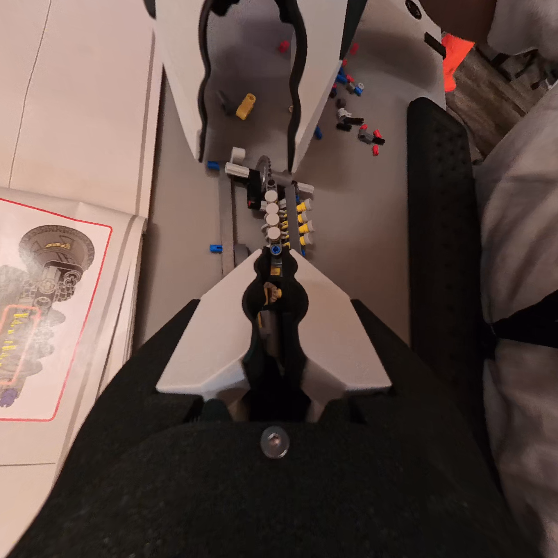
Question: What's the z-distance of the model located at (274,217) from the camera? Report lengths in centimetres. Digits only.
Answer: 14.1

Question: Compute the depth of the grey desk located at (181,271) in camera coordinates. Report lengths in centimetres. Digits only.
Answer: 15.3

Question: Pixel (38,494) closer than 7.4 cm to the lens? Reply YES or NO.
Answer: NO

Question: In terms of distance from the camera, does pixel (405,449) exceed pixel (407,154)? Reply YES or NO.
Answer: NO

